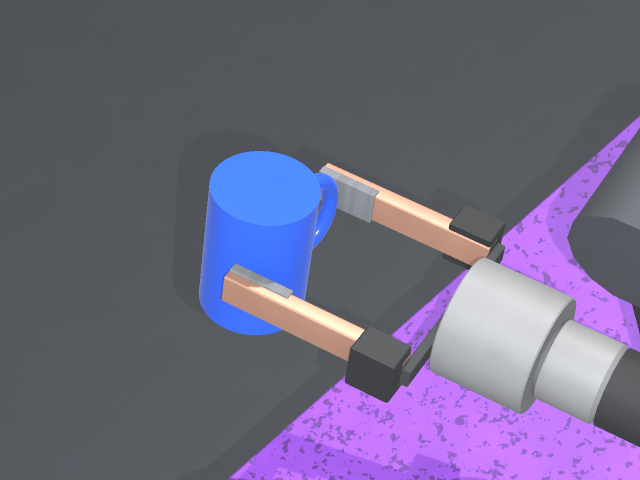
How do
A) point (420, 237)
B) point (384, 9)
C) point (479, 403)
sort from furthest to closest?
point (384, 9)
point (479, 403)
point (420, 237)

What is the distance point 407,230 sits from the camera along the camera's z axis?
1187 millimetres

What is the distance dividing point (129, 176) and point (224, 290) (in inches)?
47.52

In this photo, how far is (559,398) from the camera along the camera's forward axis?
109.4cm

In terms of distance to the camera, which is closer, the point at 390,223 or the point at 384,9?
the point at 390,223

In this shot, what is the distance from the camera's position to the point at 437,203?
2231mm

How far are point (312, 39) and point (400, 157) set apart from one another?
227mm

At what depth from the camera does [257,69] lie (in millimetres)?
2392

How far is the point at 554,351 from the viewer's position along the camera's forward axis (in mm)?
1090

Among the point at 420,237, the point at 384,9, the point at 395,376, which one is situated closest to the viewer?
the point at 395,376

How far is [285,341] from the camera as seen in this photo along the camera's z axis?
2143 millimetres

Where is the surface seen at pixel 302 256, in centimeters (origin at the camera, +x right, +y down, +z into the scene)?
(-1.0, 1.0, 113.6)

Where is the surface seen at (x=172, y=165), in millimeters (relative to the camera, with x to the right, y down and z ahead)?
(-177, -90, 2317)

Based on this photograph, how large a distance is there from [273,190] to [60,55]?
1374mm

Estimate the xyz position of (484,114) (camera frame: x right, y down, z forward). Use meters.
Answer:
(0.196, -0.150, 2.302)

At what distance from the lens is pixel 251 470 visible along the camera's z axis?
4.164 feet

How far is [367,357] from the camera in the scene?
1.08 metres

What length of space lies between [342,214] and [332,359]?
0.20 metres

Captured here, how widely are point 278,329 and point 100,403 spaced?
99.0cm

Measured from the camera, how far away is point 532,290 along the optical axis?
1.10m

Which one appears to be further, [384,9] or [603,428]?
[384,9]

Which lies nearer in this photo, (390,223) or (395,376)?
(395,376)

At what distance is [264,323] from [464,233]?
133 millimetres
